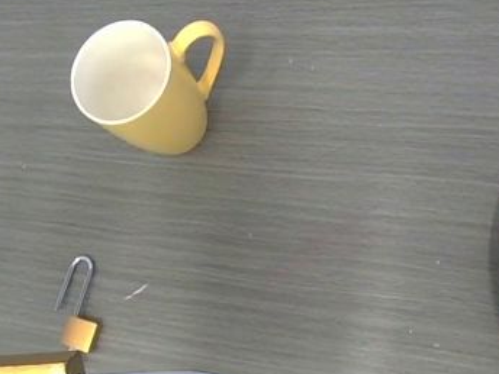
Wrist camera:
### After a vertical flip of this frame, where would the yellow mug appear: right or left?
Options: right | left
left

### To set a sponge in the same half of the image as the yellow mug, should the robot put it in the right or left half?
Options: left | right
left

